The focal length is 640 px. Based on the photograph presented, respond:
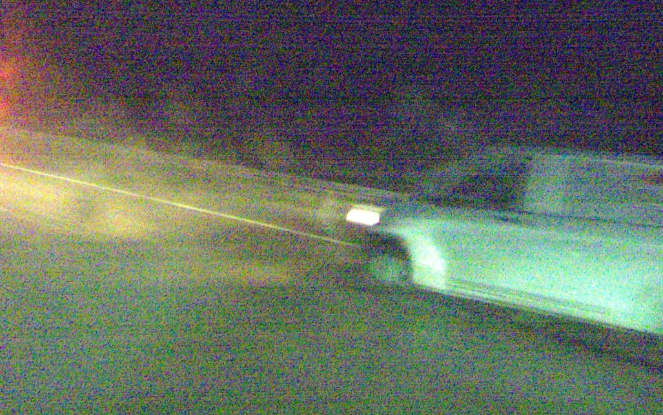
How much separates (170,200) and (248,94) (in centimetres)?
2354

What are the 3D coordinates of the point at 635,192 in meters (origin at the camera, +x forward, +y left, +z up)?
(5.63, -2.82, 0.13)

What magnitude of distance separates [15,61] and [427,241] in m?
52.3

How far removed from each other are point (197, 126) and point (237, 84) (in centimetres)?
346

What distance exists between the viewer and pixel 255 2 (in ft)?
121

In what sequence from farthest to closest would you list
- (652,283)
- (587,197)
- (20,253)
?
(20,253) > (587,197) > (652,283)

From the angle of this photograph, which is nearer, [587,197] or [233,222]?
[587,197]

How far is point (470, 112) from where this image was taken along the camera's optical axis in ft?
75.7

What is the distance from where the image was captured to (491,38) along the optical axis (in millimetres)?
22533

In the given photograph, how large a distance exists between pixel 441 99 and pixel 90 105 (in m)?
28.5

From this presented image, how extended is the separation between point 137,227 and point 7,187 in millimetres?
5100

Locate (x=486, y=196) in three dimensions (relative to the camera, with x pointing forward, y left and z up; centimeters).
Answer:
(652, -162, 11)

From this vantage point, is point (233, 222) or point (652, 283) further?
point (233, 222)

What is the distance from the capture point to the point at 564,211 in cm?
598

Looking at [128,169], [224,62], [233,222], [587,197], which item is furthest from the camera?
[224,62]

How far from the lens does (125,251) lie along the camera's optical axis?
324 inches

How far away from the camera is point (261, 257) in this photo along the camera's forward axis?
8.83 metres

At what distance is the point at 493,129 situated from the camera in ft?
69.7

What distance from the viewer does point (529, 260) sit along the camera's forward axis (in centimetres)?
614

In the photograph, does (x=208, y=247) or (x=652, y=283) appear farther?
(x=208, y=247)

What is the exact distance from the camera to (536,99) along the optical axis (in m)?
22.5

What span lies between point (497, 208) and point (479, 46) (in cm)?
1507

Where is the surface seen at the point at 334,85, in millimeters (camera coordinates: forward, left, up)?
(32033, -199, 5913)
